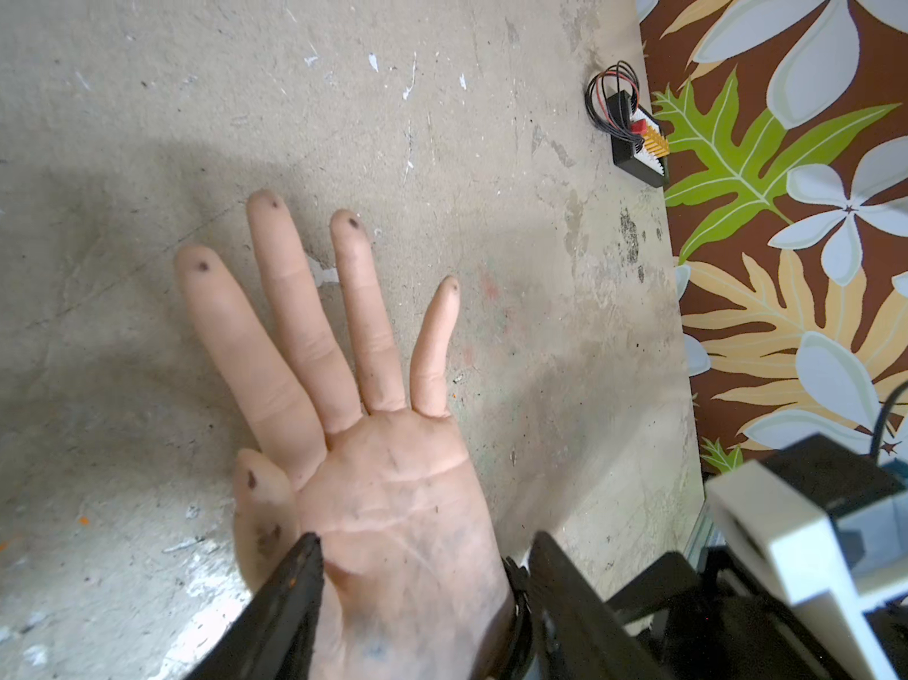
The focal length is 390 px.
What is the separation between the fingertips and the palm seen at column 389, row 506? I need it in meters. Just the number. 0.035
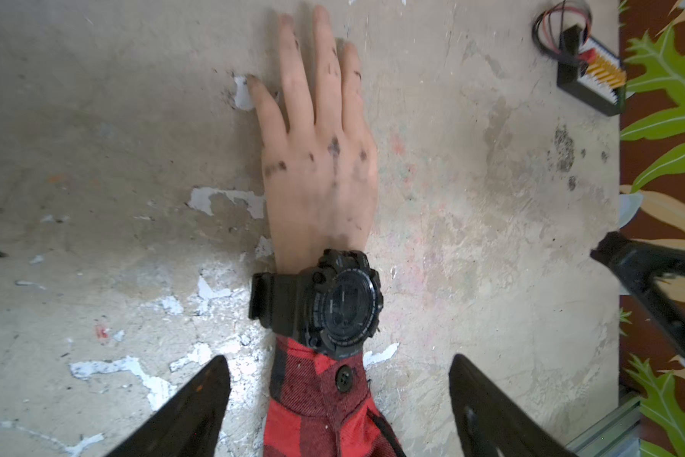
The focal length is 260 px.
What is the separation between the fingertips and the watch seen at column 336, row 306? I need it in meters. Just the number. 0.041
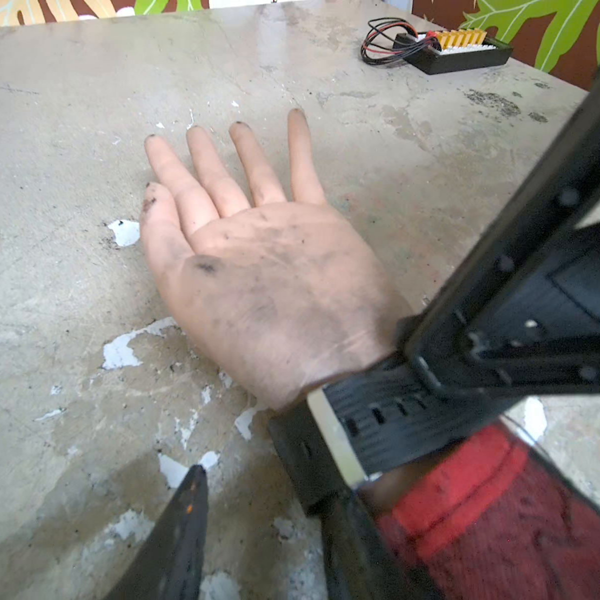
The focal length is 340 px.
What is the separation between the fingertips and the watch seen at column 376, row 416? I need it in meters. Just the number. 0.036
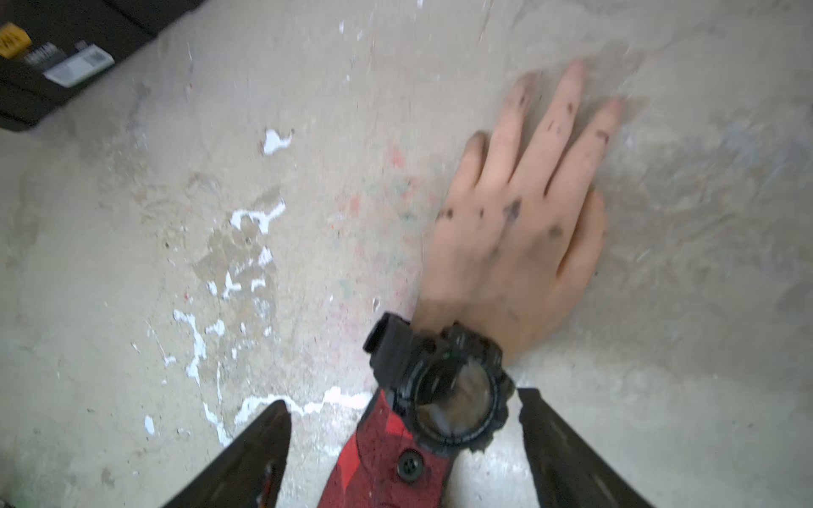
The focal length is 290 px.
What is the separation between the fingertips and the watch seen at column 453, row 392? I need it in meters. Just the number. 0.041
